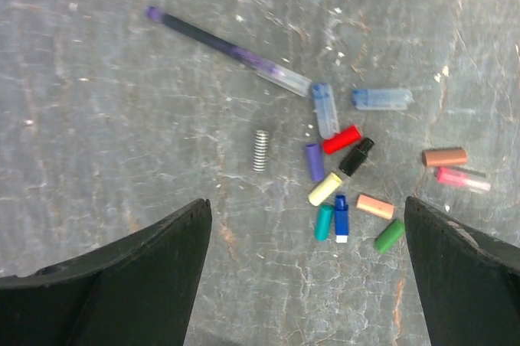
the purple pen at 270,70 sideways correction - left: 2.8 cm
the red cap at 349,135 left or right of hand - right
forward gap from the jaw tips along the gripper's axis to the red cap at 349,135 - 10.2 cm
